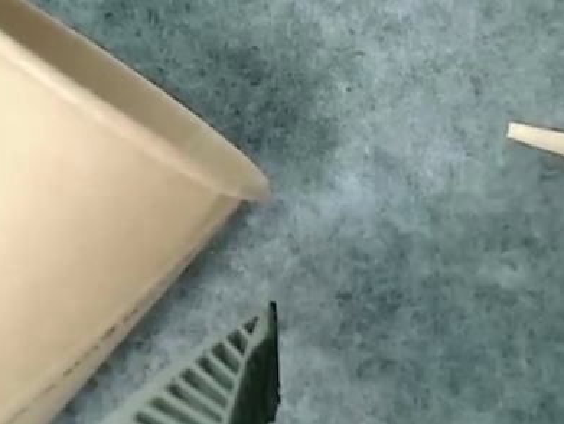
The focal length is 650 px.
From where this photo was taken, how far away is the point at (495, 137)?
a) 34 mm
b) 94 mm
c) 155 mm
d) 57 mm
c
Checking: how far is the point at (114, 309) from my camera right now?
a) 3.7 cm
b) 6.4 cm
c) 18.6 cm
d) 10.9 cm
d
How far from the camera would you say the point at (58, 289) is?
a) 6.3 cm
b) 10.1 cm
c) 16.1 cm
b
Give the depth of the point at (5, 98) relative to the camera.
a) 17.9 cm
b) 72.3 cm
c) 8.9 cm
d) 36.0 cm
c
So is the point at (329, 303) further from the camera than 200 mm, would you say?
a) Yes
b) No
b
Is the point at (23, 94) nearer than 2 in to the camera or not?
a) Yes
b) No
b
